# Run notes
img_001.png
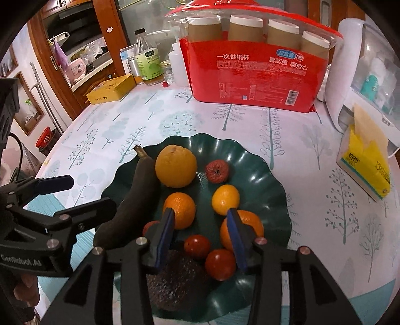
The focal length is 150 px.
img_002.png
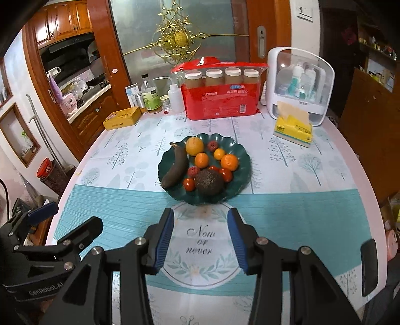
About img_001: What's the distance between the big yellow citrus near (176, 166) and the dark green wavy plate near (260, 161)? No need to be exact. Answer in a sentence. The big yellow citrus near (176, 166) and the dark green wavy plate near (260, 161) are 11 cm apart.
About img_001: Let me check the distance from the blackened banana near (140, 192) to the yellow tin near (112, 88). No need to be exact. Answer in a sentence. The blackened banana near (140, 192) and the yellow tin near (112, 88) are 39 cm apart.
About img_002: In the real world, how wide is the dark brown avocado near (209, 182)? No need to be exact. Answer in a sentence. In reality, the dark brown avocado near (209, 182) is 6 cm wide.
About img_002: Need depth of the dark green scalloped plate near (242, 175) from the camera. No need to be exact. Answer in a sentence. The scene depth at the dark green scalloped plate near (242, 175) is 36 cm.
